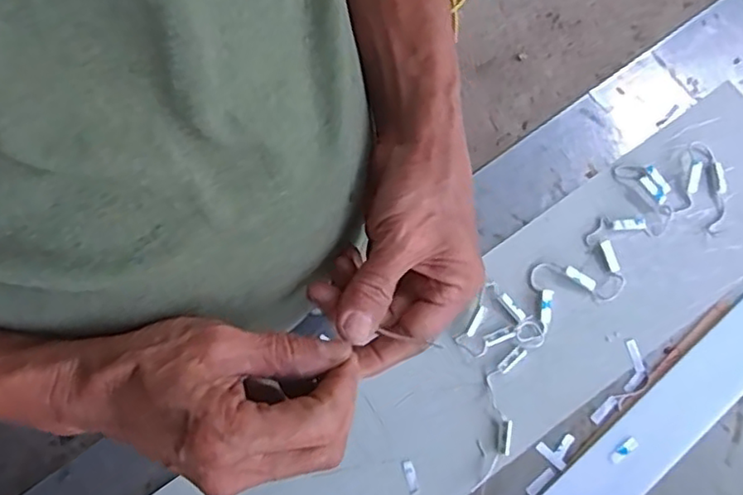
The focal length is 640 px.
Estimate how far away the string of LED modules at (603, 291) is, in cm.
50.3
